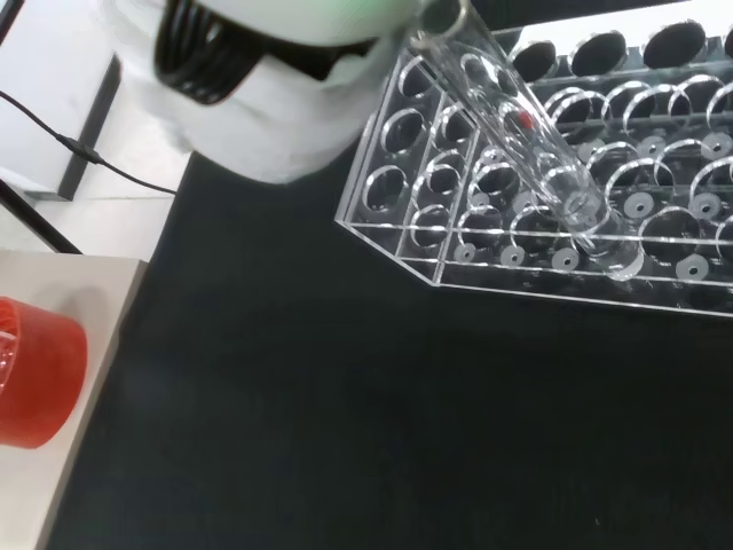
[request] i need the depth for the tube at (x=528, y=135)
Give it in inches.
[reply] 8.0
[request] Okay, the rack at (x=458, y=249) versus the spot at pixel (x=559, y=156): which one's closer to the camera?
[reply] spot at pixel (x=559, y=156)
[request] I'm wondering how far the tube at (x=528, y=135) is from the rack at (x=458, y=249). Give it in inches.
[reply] 4.5
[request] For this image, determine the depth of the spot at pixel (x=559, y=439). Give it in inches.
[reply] 10.3
